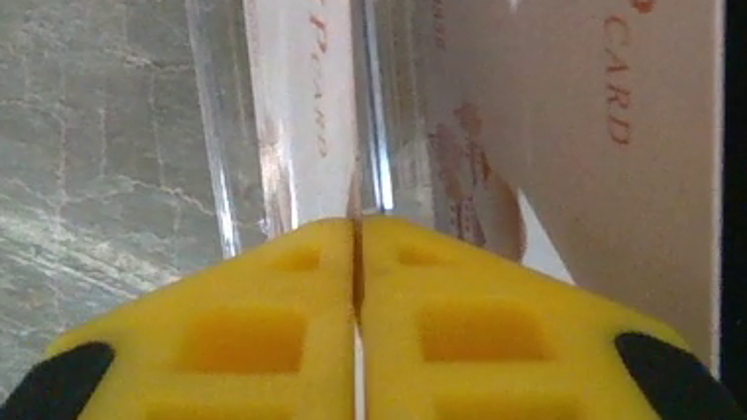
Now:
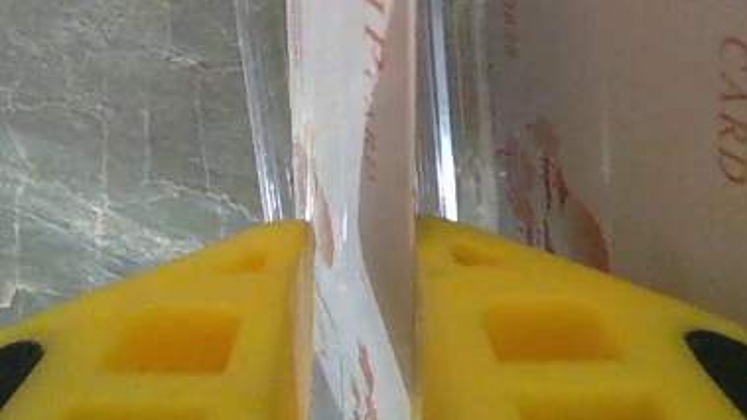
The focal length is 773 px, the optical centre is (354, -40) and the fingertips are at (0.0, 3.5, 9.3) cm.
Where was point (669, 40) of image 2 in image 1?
[564, 22]
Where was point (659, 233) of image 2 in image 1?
[563, 198]
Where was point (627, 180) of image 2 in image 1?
[536, 151]
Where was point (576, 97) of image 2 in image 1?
[492, 79]
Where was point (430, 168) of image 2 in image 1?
[370, 155]
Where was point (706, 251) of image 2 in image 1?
[601, 209]
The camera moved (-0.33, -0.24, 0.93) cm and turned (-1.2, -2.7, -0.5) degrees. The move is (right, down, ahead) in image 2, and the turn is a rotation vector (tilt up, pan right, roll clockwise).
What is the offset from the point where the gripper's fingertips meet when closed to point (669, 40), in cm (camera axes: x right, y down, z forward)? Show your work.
Same point in image 1: (564, 22)
Lens distortion: small
Without the rotation = (564, 22) rotated by (1.2, 2.7, 0.5) degrees = (603, 8)
Parallax in x = 603 - 669 = -66 px
Pixels from centre = 603 - 354 = 249 px
Depth = (focal length · move right - pixels from centre · move ahead) / parallax = (773 · (-0.33) - 249 · 0.93) / (-66) = (-255.09 - 231.57) / (-66) = -486.66 / (-66) = 7.4 cm
Right of the camera = (x - centre x) · depth / focal length = (669 - 354) · 7.4 / 773 = 3.0 cm
Down from the camera = (y - centre y) · depth / focal length = (40 - (-40)) · 7.4 / 773 = 0.8 cm
From the fingertips = (right, down, depth) - fingertips = (3.0, 0.8, 7.4) - (0.0, 3.5, 9.3) = (3.0, -2.7, -1.9) cm
Would the fingertips close on that exact spot? no
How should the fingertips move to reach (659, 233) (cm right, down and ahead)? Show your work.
Same point in image 1: (563, 198)
Lens distortion: small
Without the rotation = (563, 198) rotated by (1.2, 2.7, 0.5) degrees = (599, 186)
Parallax in x = 599 - 659 = -60 px
Pixels from centre = 599 - 354 = 245 px
Depth = (focal length · move right - pixels from centre · move ahead) / parallax = (773 · (-0.33) - 245 · 0.93) / (-60) = (-255.09 - 227.85) / (-60) = -482.94 / (-60) = 8.0 cm
Right of the camera = (x - centre x) · depth / focal length = (659 - 354) · 8.0 / 773 = 3.2 cm
Down from the camera = (y - centre y) · depth / focal length = (233 - (-40)) · 8.0 / 773 = 2.8 cm
From the fingertips = (right, down, depth) - fingertips = (3.2, 2.8, 8.0) - (0.0, 3.5, 9.3) = (3.2, -0.7, -1.3) cm
Would the fingertips close on that exact spot? maybe
